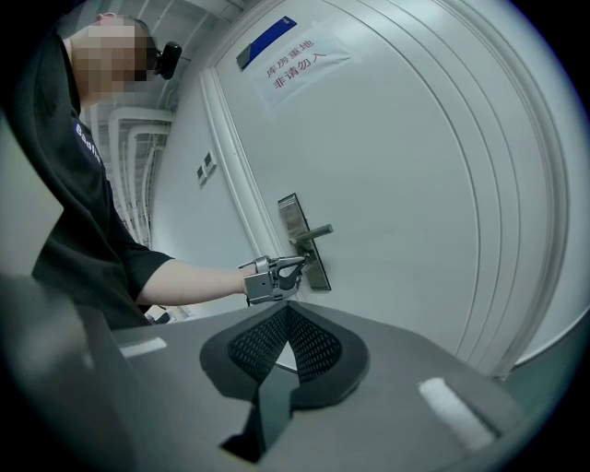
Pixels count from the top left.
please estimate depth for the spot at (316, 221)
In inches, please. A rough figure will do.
About 16 in.

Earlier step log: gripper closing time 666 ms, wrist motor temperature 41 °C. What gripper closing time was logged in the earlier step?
The logged gripper closing time was 666 ms.

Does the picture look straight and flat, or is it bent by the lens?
It is bent by a fisheye-style lens, with dark, rounded corners.

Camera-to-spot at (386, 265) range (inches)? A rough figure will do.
About 13 in.

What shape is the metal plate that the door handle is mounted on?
It is a long, narrow rectangle.

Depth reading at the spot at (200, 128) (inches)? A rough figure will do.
About 22 in.

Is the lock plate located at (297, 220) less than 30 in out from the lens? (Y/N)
Y.

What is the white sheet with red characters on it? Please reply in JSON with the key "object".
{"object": "paper sign stuck on the door"}

